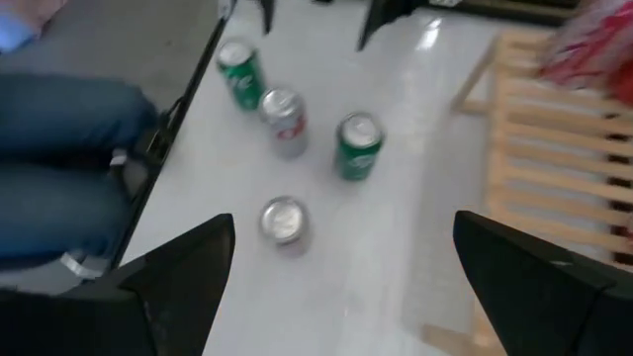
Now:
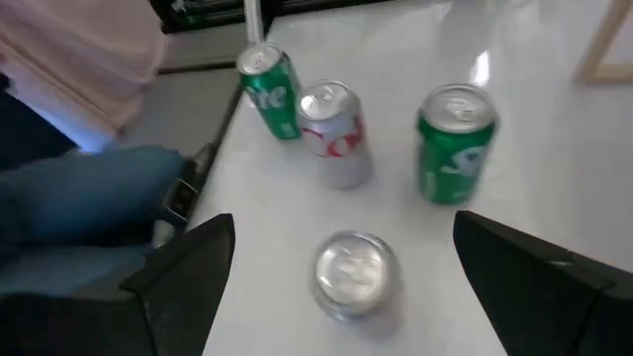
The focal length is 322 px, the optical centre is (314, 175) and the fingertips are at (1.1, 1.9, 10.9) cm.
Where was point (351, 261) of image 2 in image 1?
[282, 216]
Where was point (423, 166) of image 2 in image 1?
[337, 157]
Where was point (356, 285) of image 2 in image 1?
[283, 229]
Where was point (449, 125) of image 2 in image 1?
[354, 139]
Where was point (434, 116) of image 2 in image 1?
[346, 132]
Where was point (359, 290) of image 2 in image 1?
[284, 231]
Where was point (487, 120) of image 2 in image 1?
[376, 140]
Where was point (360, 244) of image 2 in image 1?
[289, 206]
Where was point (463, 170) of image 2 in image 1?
[360, 165]
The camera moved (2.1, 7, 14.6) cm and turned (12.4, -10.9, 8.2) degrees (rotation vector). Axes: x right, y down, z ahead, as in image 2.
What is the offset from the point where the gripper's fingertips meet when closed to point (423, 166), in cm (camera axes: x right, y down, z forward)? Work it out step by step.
In image 1: (337, 157)
Lens distortion: small
With the camera's turn undone = (337, 157) rotated by (-12.4, 10.9, -8.2) degrees = (403, 220)
Shift in y = 220 − 166 = 54 px
Pixels from centre = 220 − 175 = 45 px
Depth = (focal length × move down − pixels from centre × move ahead) / shift = (322 × 7 − 45 × 14.6) / 54 = (2254 − 657) / 54 = 1597 / 54 = 29.6 cm
Right of the camera = (x − centre x) × depth / focal length = (423 − 314) × 29.6 / 322 = 10.0 cm
Down from the camera = (y − centre y) × depth / focal length = (166 − 175) × 29.6 / 322 = -0.8 cm
From the fingertips = (right, down, depth) − fingertips = (10.0, -0.8, 29.6) − (1.1, 1.9, 10.9) = (8.9, -2.7, 18.7) cm
Would closing now pinch that exact spot? no
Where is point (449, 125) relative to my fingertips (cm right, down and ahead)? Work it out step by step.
In image 1: (354, 139)
Lens distortion: small
With the camera's turn undone = (354, 139) rotated by (-12.4, 10.9, -8.2) degrees = (418, 199)
Shift in y = 199 − 125 = 74 px
Pixels from centre = 199 − 175 = 24 px
Depth = (focal length × move down − pixels from centre × move ahead) / shift = (322 × 7 − 24 × 14.6) / 74 = (2254 − 350.4) / 74 = 1903.6 / 74 = 25.7 cm
Right of the camera = (x − centre x) × depth / focal length = (449 − 314) × 25.7 / 322 = 10.8 cm
Down from the camera = (y − centre y) × depth / focal length = (125 − 175) × 25.7 / 322 = -4.0 cm
From the fingertips = (right, down, depth) − fingertips = (10.8, -4.0, 25.7) − (1.1, 1.9, 10.9) = (9.7, -5.9, 14.8) cm
Would closing now pinch that exact spot? no
